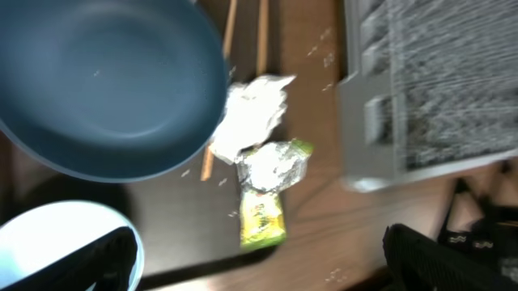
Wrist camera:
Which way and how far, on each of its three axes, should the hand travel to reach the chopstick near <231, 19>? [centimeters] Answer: left 3.7; up 7.0; forward 29.3
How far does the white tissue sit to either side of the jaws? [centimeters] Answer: left 0.6
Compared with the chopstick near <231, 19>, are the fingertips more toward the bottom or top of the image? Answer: bottom
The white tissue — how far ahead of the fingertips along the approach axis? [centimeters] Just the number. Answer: 24.4
